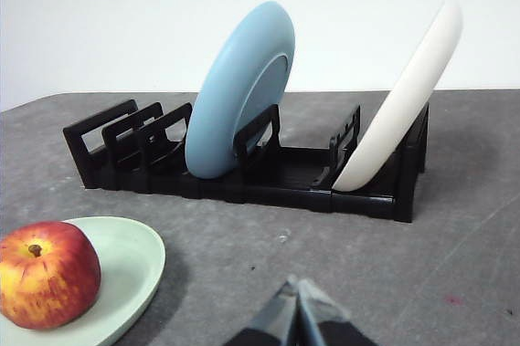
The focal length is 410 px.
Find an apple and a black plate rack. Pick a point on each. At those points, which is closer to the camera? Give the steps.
Apple: pixel (48, 264), depth ≈ 27.9 cm
Black plate rack: pixel (103, 170), depth ≈ 49.9 cm
Depths: 27.9 < 49.9
Closer to the camera: apple
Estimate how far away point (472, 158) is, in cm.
48.0
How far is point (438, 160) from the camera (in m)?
0.487
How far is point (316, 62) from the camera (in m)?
0.765
